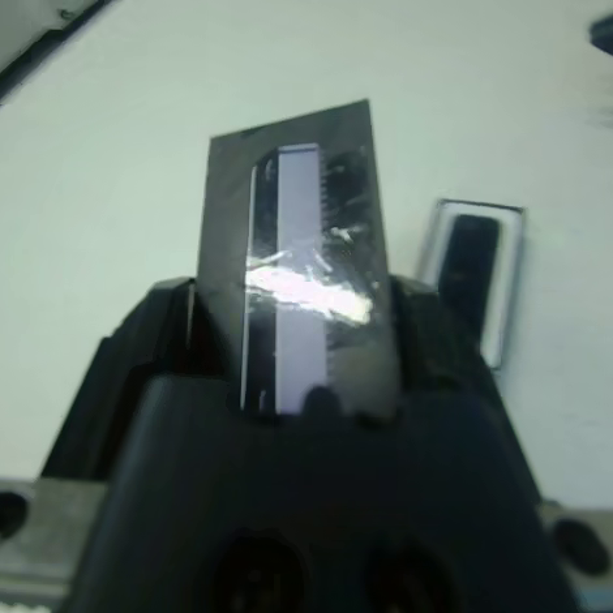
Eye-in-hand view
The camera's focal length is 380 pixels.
Edge to edge, how wide is the box at x=294, y=290?
(a) 7.3 cm
(b) 2.3 cm
(c) 3.4 cm
(d) 5.0 cm
Answer: d
How far away does the box at x=294, y=290 sit from the point where this was shot?
(a) 4.7 cm
(b) 41.4 cm
(c) 20.0 cm
(d) 9.7 cm
Answer: d
